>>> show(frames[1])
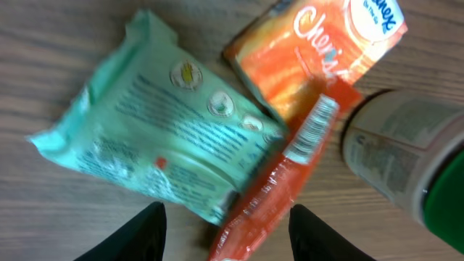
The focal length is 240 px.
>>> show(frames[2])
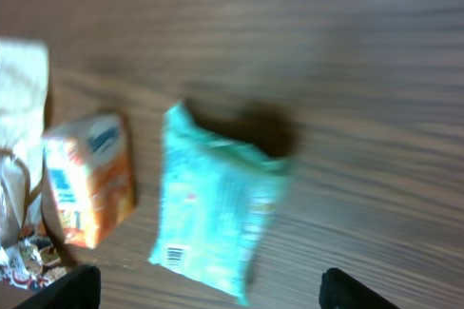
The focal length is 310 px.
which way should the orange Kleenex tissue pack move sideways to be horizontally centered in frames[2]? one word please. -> right
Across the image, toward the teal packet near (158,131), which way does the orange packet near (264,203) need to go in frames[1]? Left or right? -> left
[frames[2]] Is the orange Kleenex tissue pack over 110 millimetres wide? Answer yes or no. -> no
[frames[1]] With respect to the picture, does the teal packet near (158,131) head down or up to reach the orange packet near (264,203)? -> down
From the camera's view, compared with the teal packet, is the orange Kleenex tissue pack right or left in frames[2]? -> left
